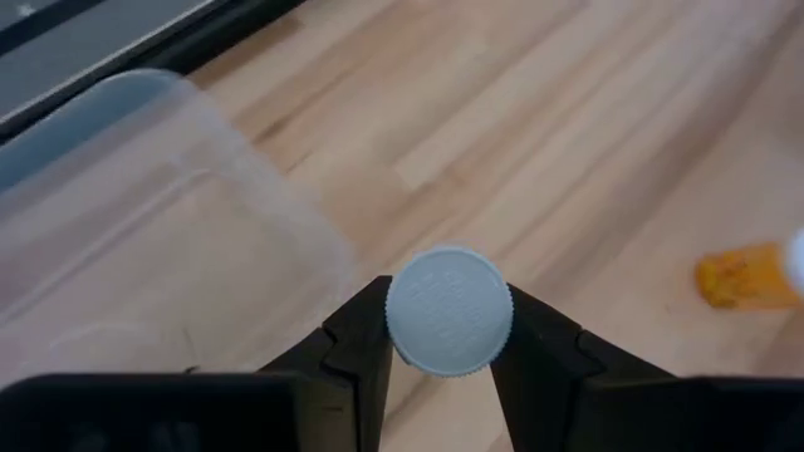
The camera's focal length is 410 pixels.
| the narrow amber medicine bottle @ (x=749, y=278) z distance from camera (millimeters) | 235 |
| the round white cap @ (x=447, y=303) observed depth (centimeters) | 8.7 |
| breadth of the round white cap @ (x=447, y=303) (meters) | 0.027 |
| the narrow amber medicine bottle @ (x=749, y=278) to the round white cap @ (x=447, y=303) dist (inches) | 9.6 |
